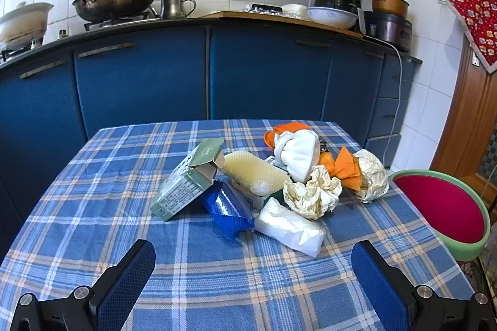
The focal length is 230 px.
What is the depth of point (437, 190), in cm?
41.3
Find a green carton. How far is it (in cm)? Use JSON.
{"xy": [185, 186], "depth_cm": 21.8}
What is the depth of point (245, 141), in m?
0.420
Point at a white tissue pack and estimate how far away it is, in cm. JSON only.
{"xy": [289, 227], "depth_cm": 21.8}
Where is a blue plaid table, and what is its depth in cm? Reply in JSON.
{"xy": [223, 313], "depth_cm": 16.4}
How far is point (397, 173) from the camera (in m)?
0.418
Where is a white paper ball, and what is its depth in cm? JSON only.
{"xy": [372, 176], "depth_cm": 26.1}
